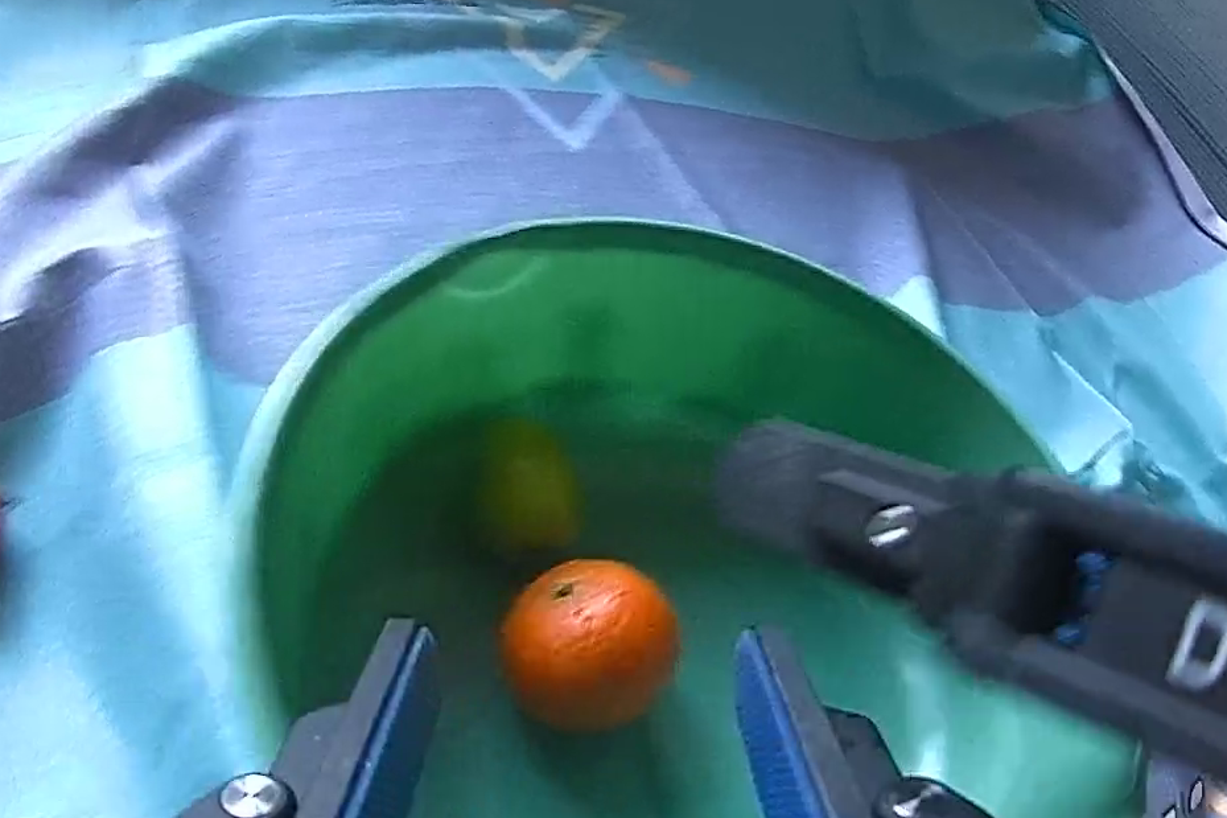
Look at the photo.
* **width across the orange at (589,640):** 4.1 cm
